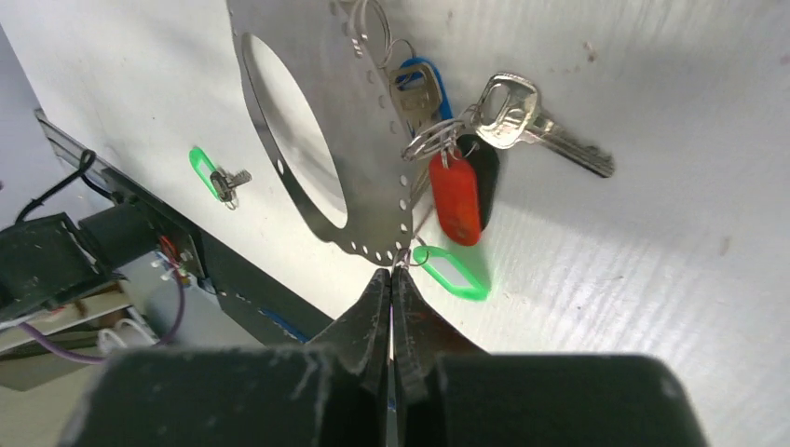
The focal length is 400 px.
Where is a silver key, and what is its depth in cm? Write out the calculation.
Position in the image: (522, 123)
Opposite edges: (480, 99), (613, 160)
Apparent span = √((613 - 480)² + (160 - 99)²) = 146 px
Real span ≈ 5.1 cm
Distance from the camera = focal length · real span / apparent span = 400 · 5.1 / 146 = 14.0 cm
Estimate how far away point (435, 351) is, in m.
0.074
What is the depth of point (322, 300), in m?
0.303
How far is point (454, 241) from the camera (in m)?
0.184
